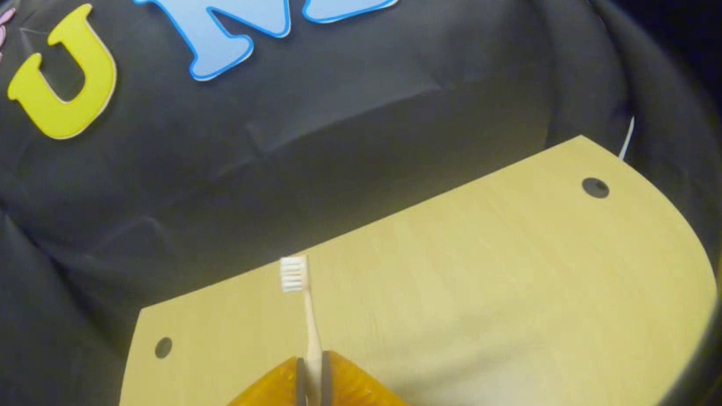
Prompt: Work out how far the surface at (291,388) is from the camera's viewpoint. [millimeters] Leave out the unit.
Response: 98

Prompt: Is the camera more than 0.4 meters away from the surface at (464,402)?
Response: Nope.

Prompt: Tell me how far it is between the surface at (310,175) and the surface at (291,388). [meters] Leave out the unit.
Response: 0.419

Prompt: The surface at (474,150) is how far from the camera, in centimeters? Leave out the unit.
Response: 48.8

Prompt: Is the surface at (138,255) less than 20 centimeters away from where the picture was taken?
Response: Nope.

